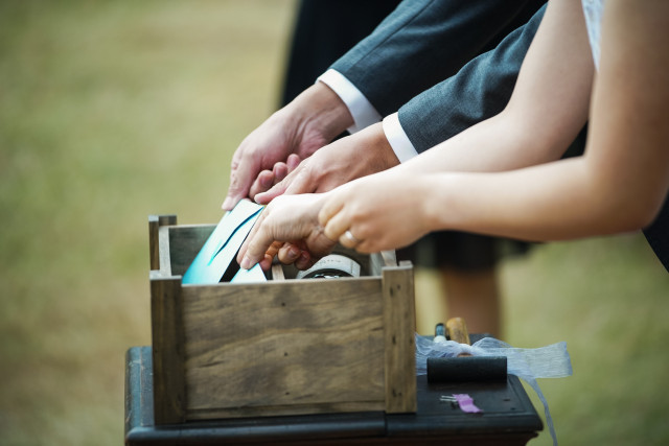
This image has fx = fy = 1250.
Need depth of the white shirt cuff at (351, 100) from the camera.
The camera is 1.59 meters from the white shirt cuff at (351, 100).
